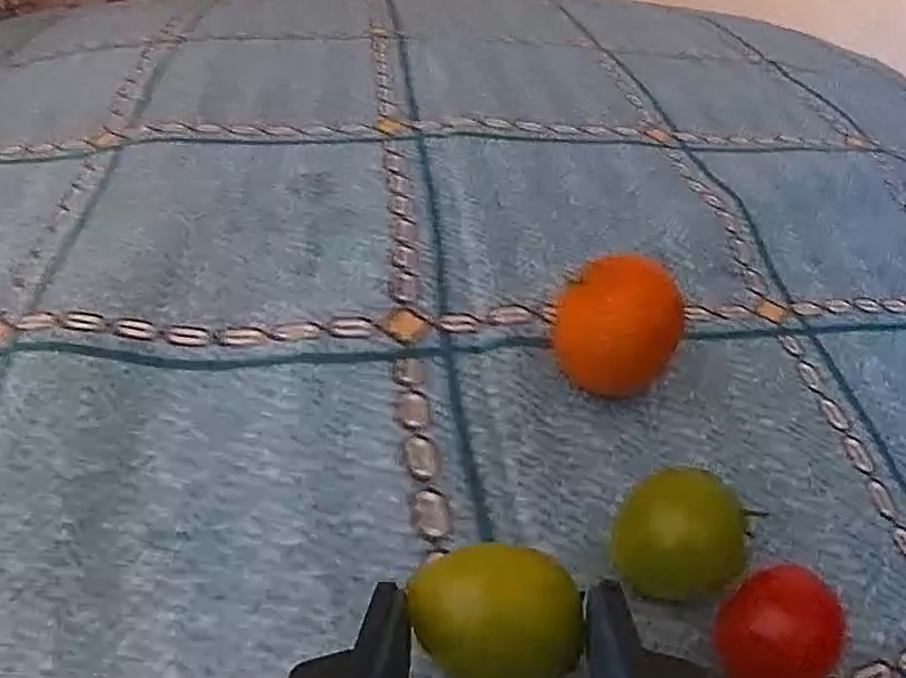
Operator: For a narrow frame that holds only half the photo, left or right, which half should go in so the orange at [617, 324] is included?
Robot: right
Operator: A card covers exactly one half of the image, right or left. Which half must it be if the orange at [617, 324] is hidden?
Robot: right
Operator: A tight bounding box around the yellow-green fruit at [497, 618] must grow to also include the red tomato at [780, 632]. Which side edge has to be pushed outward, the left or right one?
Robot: right
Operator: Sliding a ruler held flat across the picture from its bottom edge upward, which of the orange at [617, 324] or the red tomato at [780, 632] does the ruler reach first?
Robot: the red tomato
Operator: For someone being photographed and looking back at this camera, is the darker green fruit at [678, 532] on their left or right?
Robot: left
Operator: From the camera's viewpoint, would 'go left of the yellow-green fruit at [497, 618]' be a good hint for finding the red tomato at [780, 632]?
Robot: no
